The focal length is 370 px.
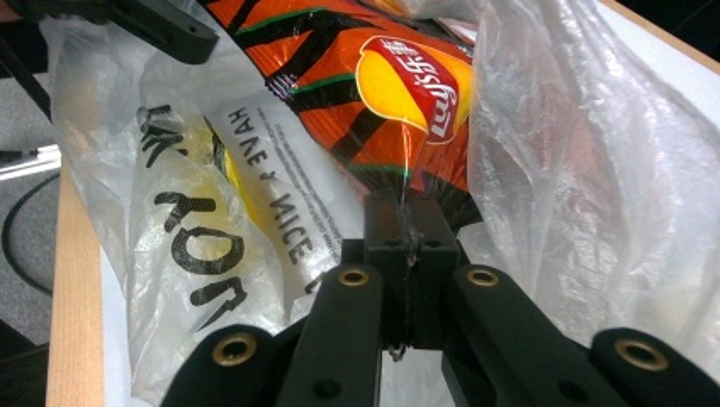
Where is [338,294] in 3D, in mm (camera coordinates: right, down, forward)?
(-4, 17, 69)

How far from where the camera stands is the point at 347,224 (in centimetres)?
21.9

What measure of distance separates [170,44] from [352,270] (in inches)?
6.00

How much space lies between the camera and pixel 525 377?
0.163ft

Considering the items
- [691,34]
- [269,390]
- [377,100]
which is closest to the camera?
[269,390]

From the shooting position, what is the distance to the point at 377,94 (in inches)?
5.22

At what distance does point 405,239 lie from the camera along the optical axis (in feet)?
0.276

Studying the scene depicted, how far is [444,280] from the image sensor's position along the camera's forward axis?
0.079 meters

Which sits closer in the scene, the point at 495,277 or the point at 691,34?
the point at 495,277

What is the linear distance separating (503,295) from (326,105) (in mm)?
98

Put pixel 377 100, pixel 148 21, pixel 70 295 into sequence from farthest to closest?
1. pixel 70 295
2. pixel 148 21
3. pixel 377 100

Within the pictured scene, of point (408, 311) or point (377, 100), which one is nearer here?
point (408, 311)

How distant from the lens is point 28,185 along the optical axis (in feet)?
3.285

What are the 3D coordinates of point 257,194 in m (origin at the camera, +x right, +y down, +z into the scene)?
(-0.062, -0.006, 0.228)

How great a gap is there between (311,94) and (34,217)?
45.17 inches

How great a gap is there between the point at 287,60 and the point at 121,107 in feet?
0.646

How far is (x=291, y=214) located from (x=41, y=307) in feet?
3.019

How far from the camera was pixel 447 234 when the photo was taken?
0.281ft

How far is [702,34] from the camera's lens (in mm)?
1140

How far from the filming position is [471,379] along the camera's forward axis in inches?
2.65

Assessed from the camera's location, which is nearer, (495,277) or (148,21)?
(495,277)

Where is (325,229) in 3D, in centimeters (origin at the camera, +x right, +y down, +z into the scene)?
(-1.9, 1.5, 21.7)

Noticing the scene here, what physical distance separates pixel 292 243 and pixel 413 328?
138 millimetres
